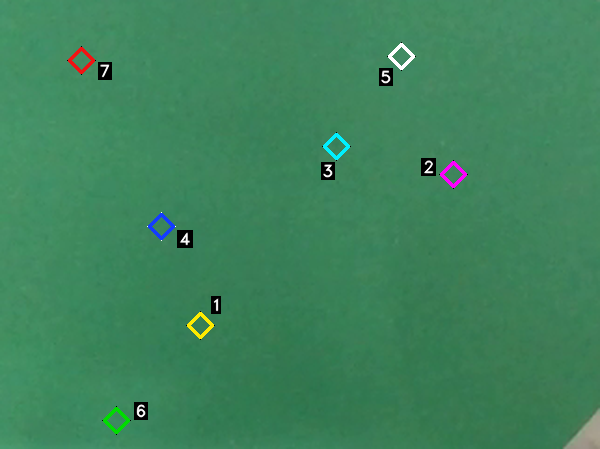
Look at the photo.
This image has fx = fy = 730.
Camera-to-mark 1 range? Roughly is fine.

0.08 metres

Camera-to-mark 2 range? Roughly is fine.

0.09 metres

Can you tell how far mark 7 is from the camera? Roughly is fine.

0.08 metres

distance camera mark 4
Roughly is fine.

0.08 metres

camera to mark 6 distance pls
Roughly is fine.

0.08 metres

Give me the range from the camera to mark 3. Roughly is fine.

0.08 metres

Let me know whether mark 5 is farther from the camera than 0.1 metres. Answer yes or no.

No

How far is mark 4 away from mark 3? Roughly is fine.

0.02 metres

